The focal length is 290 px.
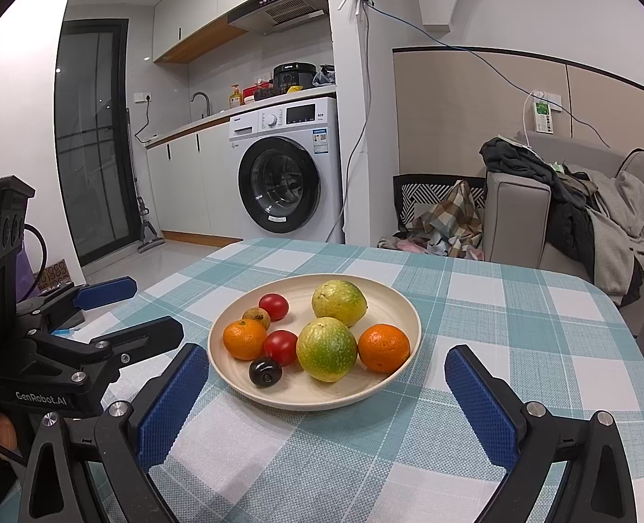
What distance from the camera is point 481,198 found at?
137.0cm

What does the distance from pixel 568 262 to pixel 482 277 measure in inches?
24.97

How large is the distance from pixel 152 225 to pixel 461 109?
8.028ft

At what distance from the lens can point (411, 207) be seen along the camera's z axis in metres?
1.58

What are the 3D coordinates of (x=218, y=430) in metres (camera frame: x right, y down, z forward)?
(-0.079, 0.126, 0.179)

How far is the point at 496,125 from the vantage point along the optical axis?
1.18m

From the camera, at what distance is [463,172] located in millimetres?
1394

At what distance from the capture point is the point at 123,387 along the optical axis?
0.694 ft

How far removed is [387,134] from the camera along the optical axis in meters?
1.34

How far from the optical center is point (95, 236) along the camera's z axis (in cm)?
176.4

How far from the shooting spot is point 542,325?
24.3 centimetres

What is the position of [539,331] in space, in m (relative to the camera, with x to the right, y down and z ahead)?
(0.234, 0.073, 0.237)

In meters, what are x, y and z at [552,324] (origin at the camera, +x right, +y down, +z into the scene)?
(0.258, 0.068, 0.241)

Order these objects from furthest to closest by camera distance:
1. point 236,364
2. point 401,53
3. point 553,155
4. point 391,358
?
point 401,53 → point 553,155 → point 236,364 → point 391,358

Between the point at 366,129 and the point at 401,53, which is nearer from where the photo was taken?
the point at 366,129

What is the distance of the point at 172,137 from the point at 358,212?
1526 mm

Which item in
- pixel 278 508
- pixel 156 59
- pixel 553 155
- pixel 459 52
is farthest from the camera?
pixel 156 59

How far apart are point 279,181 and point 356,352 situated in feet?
4.72

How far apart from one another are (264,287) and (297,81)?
1513 millimetres

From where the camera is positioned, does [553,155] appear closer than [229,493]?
No

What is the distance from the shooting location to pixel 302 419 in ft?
0.62

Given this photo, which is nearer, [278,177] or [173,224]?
[278,177]

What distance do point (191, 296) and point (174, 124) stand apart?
2.40m
